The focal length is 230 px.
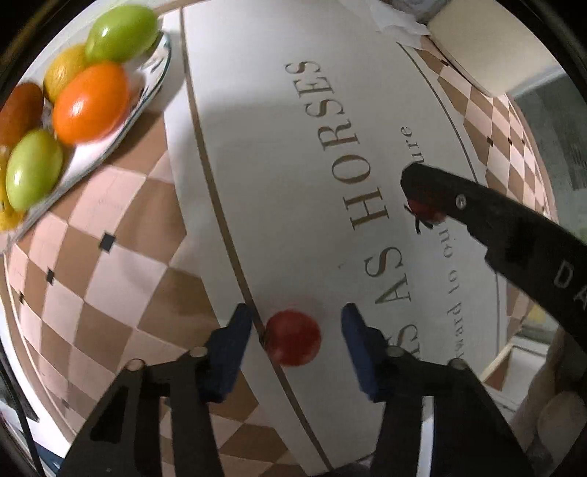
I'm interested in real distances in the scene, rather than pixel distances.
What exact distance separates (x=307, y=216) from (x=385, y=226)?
0.05 m

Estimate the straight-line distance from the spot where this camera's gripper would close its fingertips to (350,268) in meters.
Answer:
0.04

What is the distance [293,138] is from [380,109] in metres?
0.08

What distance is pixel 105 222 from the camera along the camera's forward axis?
0.11 meters

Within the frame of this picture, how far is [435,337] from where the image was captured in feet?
0.49

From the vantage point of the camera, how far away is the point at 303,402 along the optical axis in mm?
130

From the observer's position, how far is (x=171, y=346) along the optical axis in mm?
117

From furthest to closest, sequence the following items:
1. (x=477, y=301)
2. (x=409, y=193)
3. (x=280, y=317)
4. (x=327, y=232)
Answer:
(x=477, y=301) > (x=327, y=232) > (x=280, y=317) > (x=409, y=193)

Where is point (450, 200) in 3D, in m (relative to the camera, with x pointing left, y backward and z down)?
(-0.056, -0.066, -0.018)

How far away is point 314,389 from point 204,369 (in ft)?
0.30

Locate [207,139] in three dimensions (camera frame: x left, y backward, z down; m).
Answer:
(0.057, -0.123, -0.069)

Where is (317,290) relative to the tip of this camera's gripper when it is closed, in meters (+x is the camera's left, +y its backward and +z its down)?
(-0.013, -0.002, -0.010)

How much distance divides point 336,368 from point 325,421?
0.163ft

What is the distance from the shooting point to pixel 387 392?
62 millimetres

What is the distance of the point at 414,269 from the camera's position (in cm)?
14.4

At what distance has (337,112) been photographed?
0.14 m

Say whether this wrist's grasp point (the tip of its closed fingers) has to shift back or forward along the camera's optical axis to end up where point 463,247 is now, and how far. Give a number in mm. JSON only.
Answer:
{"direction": "forward", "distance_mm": 24}

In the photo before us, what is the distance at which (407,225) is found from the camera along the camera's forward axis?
14.4cm

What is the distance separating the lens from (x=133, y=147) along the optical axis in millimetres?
114

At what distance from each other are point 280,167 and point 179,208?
66 mm

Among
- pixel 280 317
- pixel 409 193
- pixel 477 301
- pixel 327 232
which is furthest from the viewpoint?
pixel 477 301

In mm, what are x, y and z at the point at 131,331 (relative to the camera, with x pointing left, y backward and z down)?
(110, -112, 55)

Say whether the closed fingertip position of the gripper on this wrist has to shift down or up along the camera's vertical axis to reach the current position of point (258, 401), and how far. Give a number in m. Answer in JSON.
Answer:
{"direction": "down", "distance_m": 0.068}

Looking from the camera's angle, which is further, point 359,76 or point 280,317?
point 359,76

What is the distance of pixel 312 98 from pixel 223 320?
0.16 meters

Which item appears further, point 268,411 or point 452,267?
point 452,267
